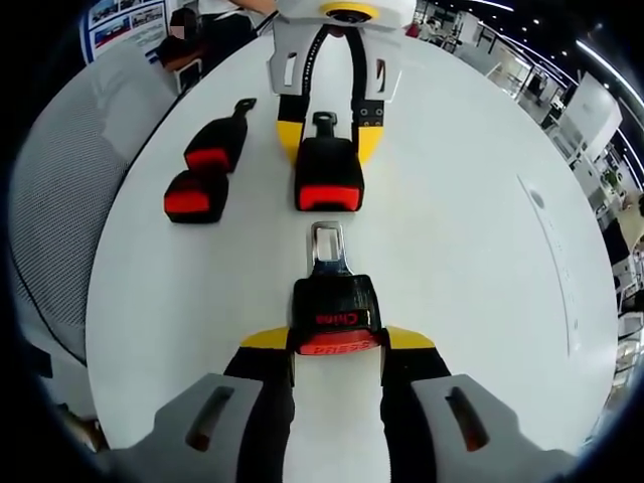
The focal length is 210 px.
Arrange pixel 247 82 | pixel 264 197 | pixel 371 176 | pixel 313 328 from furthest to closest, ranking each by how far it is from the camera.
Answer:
pixel 247 82, pixel 371 176, pixel 264 197, pixel 313 328

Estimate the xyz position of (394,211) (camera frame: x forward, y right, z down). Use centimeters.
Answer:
(17.8, 5.7, -2.4)

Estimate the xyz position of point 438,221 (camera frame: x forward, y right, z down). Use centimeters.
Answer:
(17.9, 10.0, -1.6)

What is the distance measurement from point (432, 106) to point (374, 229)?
30.1cm

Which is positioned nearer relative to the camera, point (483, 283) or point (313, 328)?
point (313, 328)

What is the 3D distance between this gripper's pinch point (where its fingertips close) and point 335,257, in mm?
54

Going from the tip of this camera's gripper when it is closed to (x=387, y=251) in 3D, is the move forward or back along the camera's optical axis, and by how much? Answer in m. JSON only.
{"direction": "forward", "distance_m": 0.035}

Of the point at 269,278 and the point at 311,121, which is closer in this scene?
the point at 269,278

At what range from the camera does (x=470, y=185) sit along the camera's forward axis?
0.209 metres

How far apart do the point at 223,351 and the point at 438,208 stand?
0.216 m

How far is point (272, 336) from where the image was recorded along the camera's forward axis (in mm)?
94

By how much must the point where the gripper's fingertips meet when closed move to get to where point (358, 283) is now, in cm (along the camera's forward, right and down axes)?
(0.5, 1.4, -3.5)

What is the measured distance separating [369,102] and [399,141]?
9.9cm

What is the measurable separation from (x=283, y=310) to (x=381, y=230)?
0.097 metres

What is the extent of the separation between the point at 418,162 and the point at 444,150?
0.207 ft

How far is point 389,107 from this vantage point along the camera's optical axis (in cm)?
26.9

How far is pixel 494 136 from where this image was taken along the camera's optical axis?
292 millimetres

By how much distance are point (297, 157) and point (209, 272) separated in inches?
4.53

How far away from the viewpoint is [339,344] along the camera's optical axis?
0.112 metres

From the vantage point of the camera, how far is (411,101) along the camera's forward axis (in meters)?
0.292

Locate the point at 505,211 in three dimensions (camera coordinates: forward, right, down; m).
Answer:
(0.200, 0.221, -0.035)

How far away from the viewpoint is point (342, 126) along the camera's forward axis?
0.229 metres

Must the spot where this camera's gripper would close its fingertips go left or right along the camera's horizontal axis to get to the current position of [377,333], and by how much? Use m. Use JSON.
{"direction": "right", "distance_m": 0.024}

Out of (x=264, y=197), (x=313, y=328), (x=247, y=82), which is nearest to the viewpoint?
(x=313, y=328)

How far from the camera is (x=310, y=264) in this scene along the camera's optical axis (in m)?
0.151

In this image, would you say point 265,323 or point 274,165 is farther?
point 274,165

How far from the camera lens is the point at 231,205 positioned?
16.8 cm
